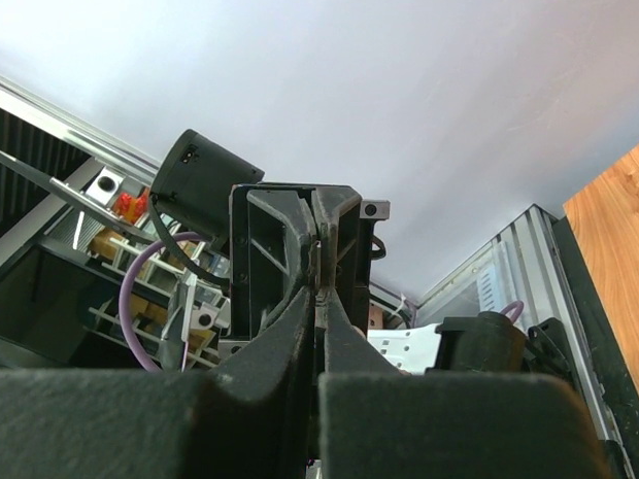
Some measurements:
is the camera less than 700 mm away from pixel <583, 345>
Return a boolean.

True

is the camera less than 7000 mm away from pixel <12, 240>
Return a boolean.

True

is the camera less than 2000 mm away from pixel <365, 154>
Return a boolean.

True

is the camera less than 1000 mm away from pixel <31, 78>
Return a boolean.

True

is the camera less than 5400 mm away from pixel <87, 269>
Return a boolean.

True

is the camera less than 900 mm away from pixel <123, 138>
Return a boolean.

True

